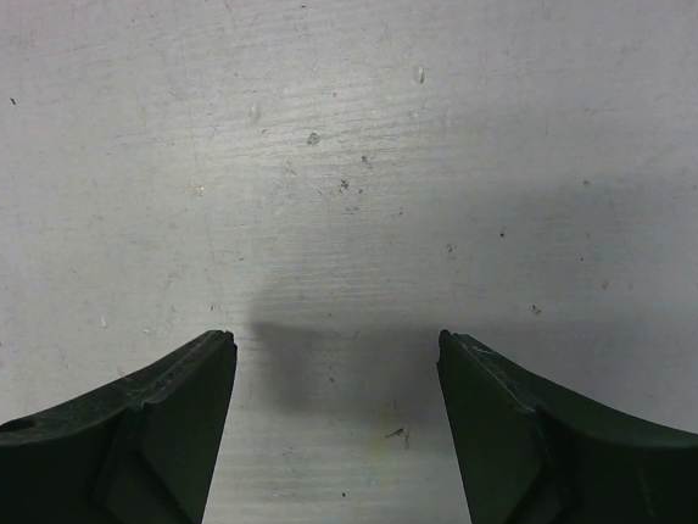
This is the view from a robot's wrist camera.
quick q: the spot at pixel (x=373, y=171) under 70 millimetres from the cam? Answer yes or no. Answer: No
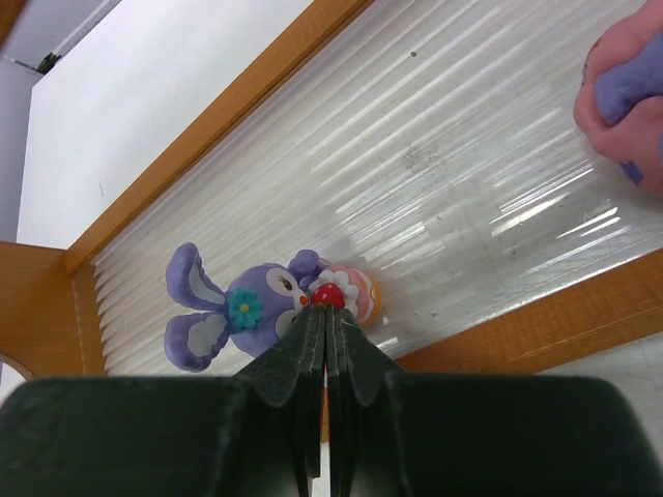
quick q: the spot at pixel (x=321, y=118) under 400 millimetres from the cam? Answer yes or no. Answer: Yes
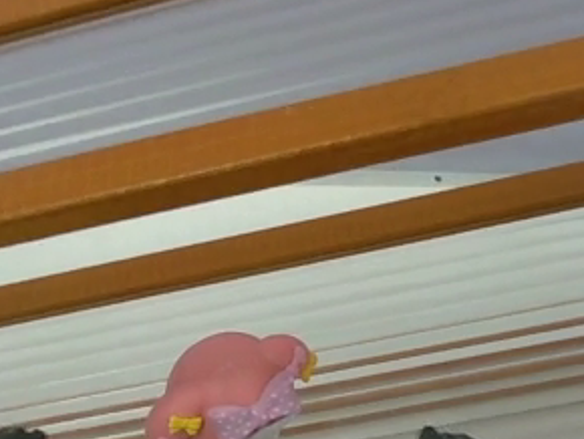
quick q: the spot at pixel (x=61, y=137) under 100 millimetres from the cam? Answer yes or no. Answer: No
